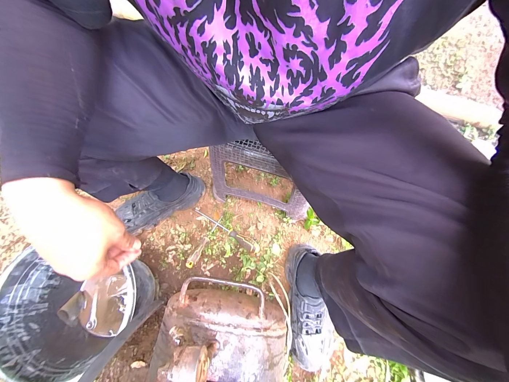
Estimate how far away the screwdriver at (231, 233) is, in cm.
68.7
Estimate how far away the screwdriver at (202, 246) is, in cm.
67.6
